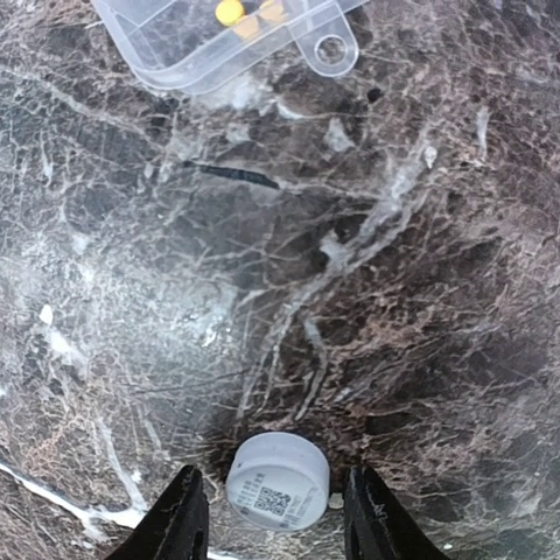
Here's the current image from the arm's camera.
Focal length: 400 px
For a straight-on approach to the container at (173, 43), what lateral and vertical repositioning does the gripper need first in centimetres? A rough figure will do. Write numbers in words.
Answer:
Two centimetres to the left; ten centimetres up.
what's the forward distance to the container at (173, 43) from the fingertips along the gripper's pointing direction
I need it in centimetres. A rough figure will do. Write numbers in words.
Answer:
Three centimetres.
